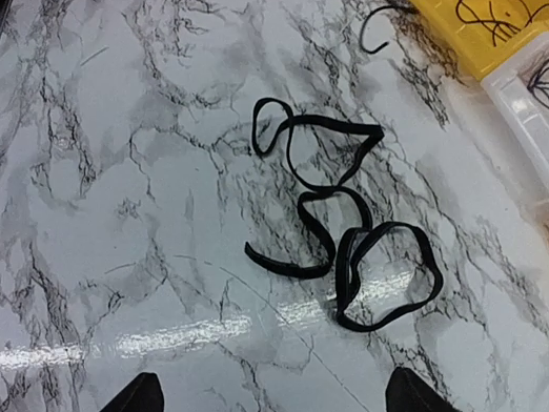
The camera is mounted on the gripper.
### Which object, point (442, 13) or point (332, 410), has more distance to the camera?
point (442, 13)

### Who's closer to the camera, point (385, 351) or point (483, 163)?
point (385, 351)

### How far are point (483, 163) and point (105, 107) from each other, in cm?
29.3cm

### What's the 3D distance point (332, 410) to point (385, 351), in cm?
4.8cm

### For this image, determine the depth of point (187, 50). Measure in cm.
27.0cm

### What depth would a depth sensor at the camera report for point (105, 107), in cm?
25.1cm

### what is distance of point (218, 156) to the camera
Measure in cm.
24.0cm

